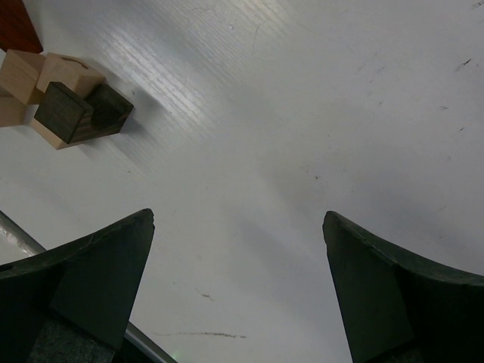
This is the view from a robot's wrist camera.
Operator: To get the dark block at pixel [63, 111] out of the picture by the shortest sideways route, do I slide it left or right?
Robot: Left.
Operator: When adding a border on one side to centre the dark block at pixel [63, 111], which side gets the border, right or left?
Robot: Left.
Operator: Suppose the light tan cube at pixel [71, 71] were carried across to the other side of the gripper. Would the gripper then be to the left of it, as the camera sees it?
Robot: Yes.
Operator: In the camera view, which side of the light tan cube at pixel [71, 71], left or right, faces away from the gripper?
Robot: Left.
